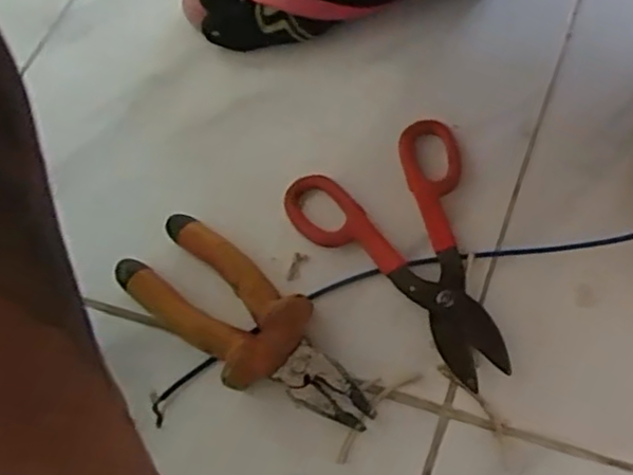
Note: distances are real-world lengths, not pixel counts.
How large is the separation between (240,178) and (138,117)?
10.3 centimetres

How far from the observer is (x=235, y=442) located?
1.402ft

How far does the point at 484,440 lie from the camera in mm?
379

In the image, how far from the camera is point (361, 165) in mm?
489

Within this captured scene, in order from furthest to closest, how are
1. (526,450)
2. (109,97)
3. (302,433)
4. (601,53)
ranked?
(109,97)
(601,53)
(302,433)
(526,450)

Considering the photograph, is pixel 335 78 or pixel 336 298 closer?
pixel 336 298

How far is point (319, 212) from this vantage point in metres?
0.468

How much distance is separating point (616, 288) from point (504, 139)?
139mm

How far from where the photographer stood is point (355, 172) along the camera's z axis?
487 millimetres

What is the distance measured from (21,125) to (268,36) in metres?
0.298

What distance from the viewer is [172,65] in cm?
56.4

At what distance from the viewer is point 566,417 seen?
37.0cm

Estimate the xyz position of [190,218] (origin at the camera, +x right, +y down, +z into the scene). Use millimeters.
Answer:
(-78, -12, 477)

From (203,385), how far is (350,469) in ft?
0.357

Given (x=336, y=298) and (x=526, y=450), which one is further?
(x=336, y=298)

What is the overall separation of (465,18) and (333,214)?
196 millimetres

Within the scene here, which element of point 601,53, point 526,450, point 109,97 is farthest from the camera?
point 109,97

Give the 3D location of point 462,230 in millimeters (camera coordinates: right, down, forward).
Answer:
(98, -5, 442)

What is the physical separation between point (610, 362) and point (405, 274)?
0.139 meters

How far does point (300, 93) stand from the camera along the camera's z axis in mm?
510

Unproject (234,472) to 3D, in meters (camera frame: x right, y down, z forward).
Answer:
(-0.046, 0.141, 0.418)

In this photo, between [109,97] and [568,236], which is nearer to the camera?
[568,236]

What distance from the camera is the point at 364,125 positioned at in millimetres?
497
